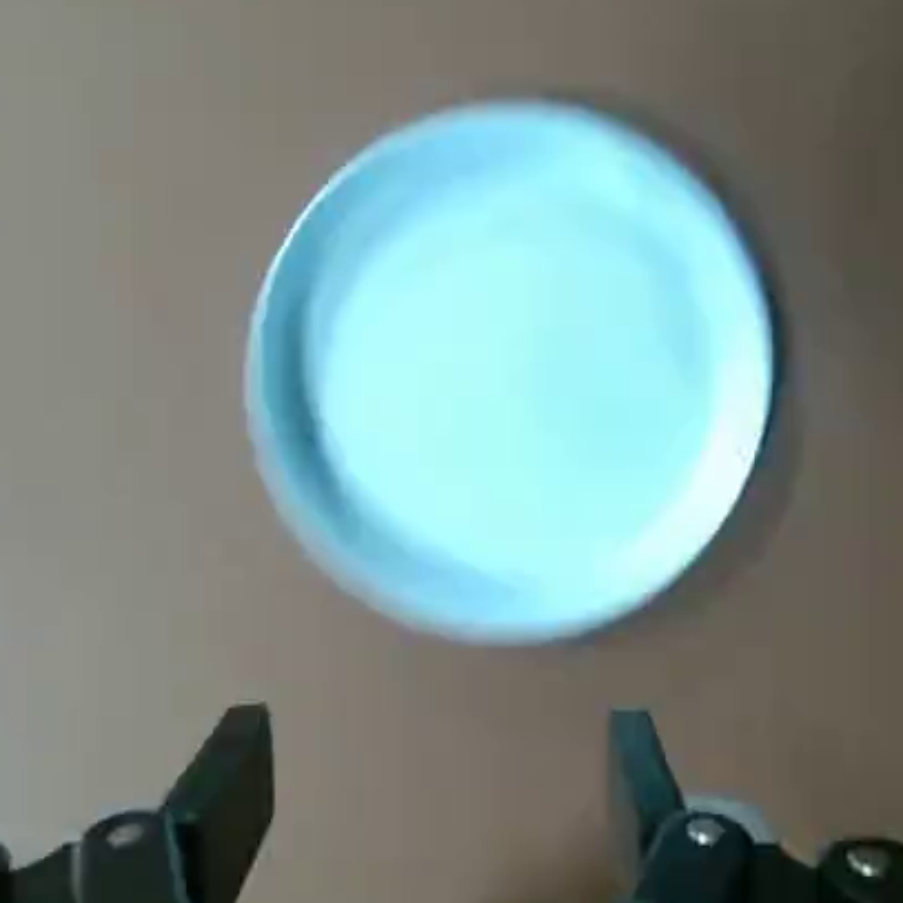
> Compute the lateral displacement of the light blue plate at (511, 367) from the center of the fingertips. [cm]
right 1.5 centimetres
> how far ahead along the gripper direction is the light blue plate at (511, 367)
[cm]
17.3 centimetres
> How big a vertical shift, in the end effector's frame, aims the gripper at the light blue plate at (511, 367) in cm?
up 6.1 centimetres
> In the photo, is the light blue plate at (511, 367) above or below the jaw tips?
above
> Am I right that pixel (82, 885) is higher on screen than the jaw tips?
no
